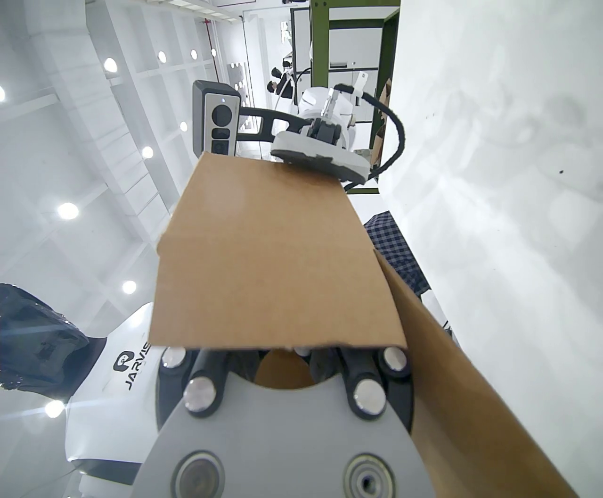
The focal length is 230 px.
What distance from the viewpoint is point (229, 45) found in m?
5.534

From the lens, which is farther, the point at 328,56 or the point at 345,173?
the point at 328,56

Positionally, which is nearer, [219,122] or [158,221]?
[219,122]

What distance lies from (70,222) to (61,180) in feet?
2.113

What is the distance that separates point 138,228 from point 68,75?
2.595 m

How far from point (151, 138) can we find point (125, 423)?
508.5cm

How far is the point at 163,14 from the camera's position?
4139 millimetres

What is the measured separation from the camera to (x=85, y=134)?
3327 mm

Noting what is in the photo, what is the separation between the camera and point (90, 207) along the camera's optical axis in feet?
11.582

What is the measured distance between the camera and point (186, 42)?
16.007 feet

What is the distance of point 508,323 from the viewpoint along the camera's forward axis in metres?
0.228

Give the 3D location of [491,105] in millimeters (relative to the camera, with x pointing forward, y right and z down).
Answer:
(229, 215, -145)

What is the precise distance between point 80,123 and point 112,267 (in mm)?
2397

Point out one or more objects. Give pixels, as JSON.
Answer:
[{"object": "carton", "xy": [273, 255]}]

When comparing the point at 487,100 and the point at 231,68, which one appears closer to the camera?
the point at 487,100

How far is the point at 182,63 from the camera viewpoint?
4.782 meters

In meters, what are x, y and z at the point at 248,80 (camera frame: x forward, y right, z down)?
(5.787, -1.272, -4.118)

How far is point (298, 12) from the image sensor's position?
1196 mm
